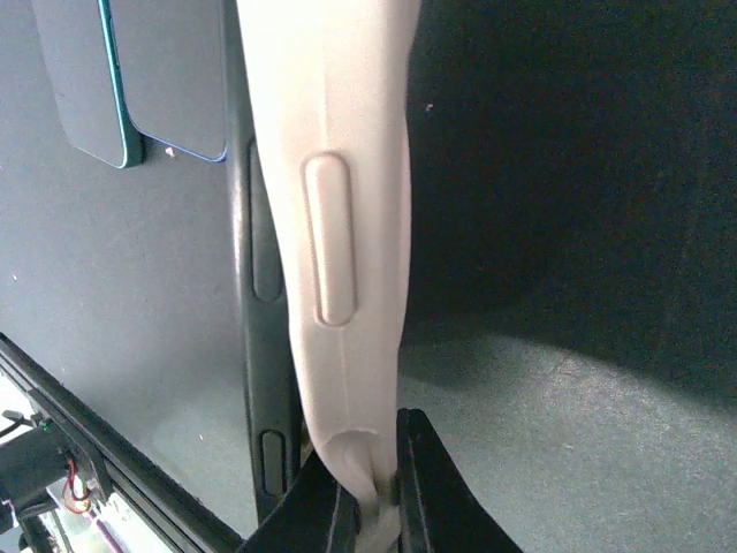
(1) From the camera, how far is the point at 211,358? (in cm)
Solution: 21.6 cm
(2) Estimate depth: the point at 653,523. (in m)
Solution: 0.101 m
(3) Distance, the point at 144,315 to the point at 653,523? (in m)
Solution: 0.244 m
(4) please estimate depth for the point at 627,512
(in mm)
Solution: 104 mm
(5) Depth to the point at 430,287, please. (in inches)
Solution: 4.7 in
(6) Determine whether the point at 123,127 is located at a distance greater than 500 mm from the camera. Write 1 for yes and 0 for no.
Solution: 0
